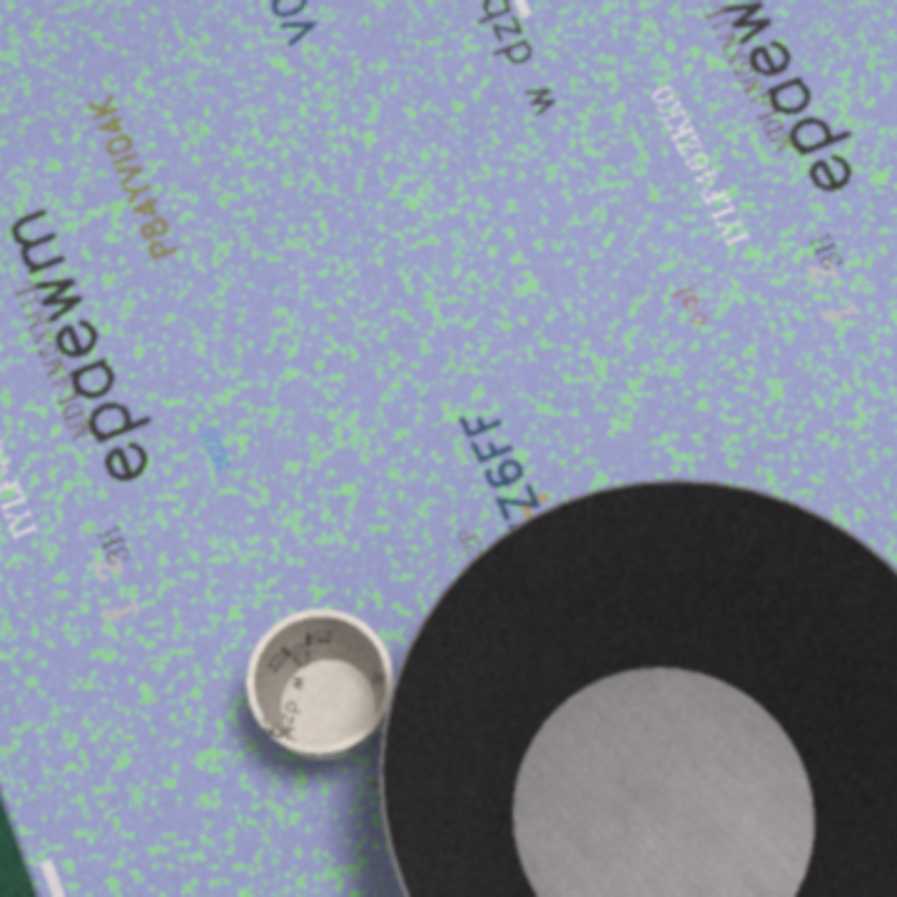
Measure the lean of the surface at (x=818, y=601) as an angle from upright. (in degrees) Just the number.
25
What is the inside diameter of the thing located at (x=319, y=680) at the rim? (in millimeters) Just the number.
46
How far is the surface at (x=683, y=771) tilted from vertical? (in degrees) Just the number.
90
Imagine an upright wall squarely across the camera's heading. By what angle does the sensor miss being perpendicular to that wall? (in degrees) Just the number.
18
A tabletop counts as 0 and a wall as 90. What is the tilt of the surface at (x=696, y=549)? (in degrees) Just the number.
65
